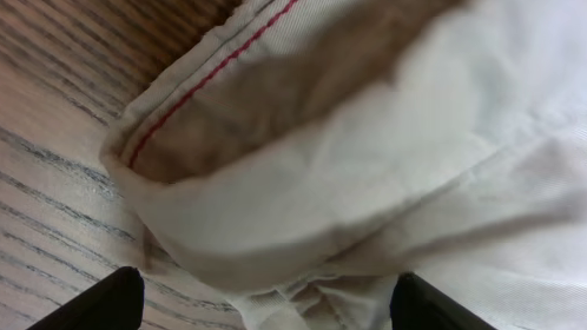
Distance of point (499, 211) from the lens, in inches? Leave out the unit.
4.1
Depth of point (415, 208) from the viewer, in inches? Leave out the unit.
4.0
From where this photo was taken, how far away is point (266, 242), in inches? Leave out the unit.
3.8
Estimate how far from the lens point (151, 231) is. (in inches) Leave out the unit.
3.7
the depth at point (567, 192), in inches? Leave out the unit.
4.1
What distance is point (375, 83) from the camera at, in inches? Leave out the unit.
3.4
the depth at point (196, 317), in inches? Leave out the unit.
4.3
